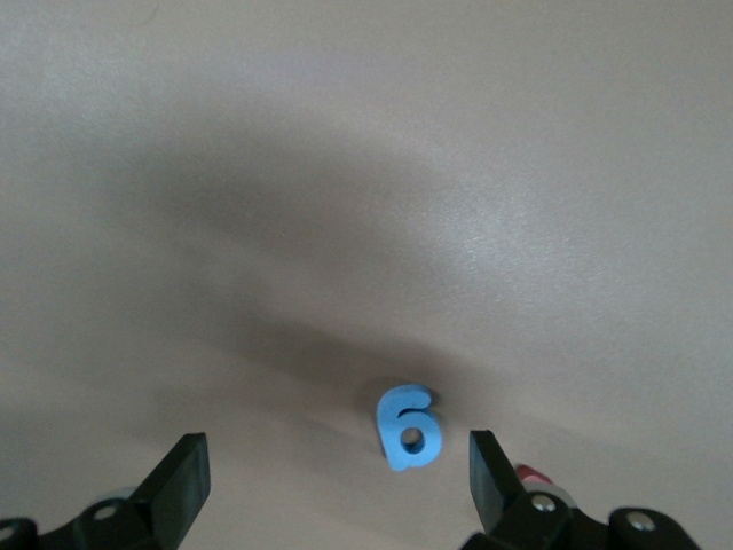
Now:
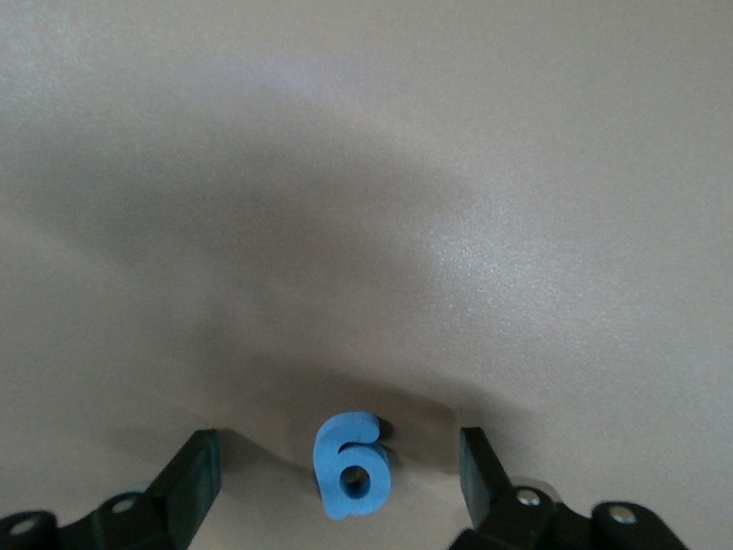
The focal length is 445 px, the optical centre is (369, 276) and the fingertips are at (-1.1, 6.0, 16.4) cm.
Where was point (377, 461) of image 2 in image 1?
[429, 423]
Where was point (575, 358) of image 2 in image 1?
[588, 331]
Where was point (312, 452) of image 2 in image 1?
[375, 417]
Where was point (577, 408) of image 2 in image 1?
[592, 372]
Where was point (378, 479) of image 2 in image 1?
[431, 438]
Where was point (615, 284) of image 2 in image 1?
[620, 268]
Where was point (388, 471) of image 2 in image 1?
[439, 431]
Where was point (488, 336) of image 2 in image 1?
[515, 317]
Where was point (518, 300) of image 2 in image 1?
[538, 286]
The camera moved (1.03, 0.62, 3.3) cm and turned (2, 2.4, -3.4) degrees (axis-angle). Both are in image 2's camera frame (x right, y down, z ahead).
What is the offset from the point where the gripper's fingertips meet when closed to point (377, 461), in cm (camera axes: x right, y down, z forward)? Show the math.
In image 1: (429, 423)
Lens distortion: small
Corrected for the turn = (429, 423) rotated by (-2, -2.4, 3.4) degrees = (401, 443)
Shift in x = 401 − 377 = 24 px
Pixels from centre = 401 − 369 = 32 px
Depth = (focal length × move right − pixels from centre × move ahead) / shift = (445 × 1.03 − 32 × 3.3) / 24 = (458.35 − 105.6) / 24 = 352.75 / 24 = 14.7 cm
Right of the camera = (x − centre x) × depth / focal length = (377 − 369) × 14.7 / 445 = 0.3 cm
Down from the camera = (y − centre y) × depth / focal length = (461 − 276) × 14.7 / 445 = 6.1 cm
From the fingertips = (right, down, depth) − fingertips = (0.3, 6.1, 14.7) − (-1.1, 6.0, 16.4) = (1.4, 0.1, -1.7) cm
Between the fingers? yes
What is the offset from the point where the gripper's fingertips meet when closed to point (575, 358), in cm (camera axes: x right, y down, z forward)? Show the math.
In image 1: (588, 331)
Lens distortion: small
Corrected for the turn = (588, 331) rotated by (-2, -2.4, 3.4) degrees = (562, 358)
Shift in x = 562 − 575 = -13 px
Pixels from centre = 562 − 369 = 193 px
Depth = (focal length × move right − pixels from centre × move ahead) / shift = (445 × 1.03 − 193 × 3.3) / (-13) = (458.35 − 636.9) / (-13) = -178.55 / (-13) = 13.7 cm
Right of the camera = (x − centre x) × depth / focal length = (575 − 369) × 13.7 / 445 = 6.3 cm
Down from the camera = (y − centre y) × depth / focal length = (358 − 276) × 13.7 / 445 = 2.5 cm
From the fingertips = (right, down, depth) − fingertips = (6.3, 2.5, 13.7) − (-1.1, 6.0, 16.4) = (7.4, -3.5, -2.7) cm
Between the fingers? no
